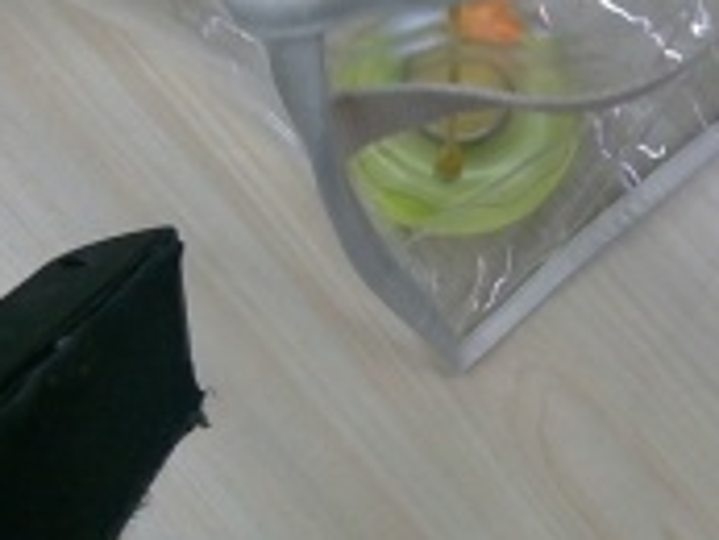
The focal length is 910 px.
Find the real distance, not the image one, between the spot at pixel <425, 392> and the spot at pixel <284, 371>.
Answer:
0.05 m
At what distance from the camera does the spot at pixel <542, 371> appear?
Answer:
0.34 m
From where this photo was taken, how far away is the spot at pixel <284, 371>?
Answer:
0.35 m
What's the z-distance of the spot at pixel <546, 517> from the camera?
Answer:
0.34 m
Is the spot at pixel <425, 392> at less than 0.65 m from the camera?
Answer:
yes
